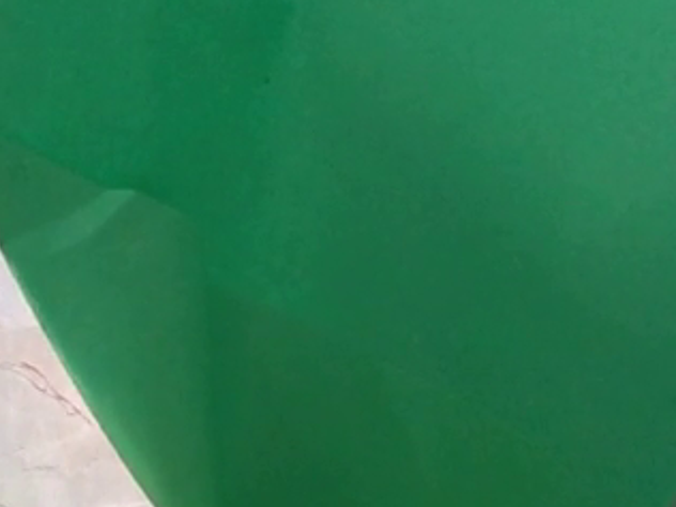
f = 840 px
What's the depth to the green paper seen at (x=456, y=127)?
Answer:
Roughly 4.0 in.
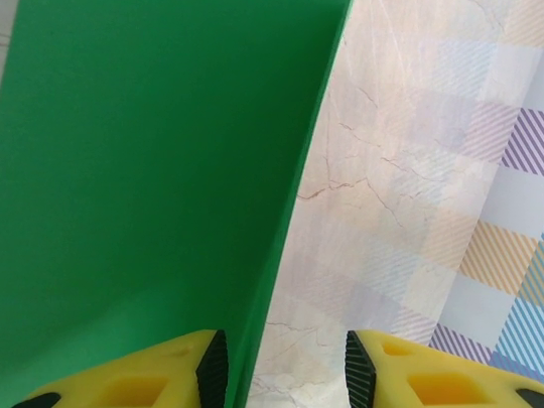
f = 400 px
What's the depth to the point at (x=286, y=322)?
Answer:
Roughly 7.4 in.
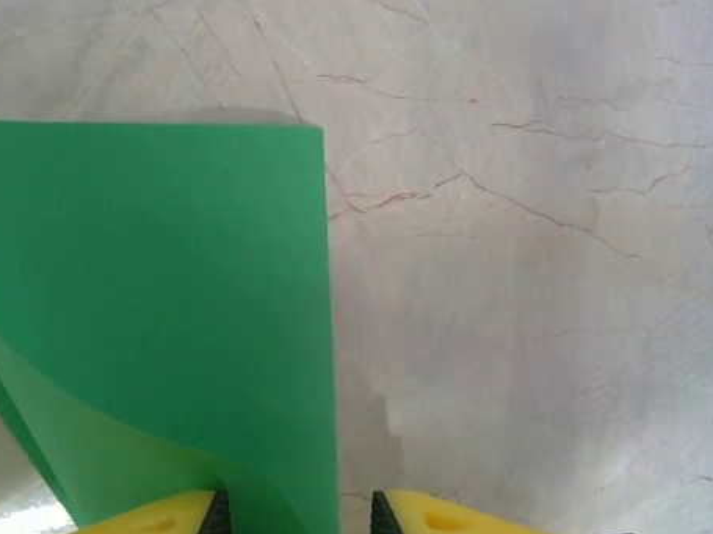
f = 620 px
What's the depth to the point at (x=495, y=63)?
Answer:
Roughly 6.2 in.
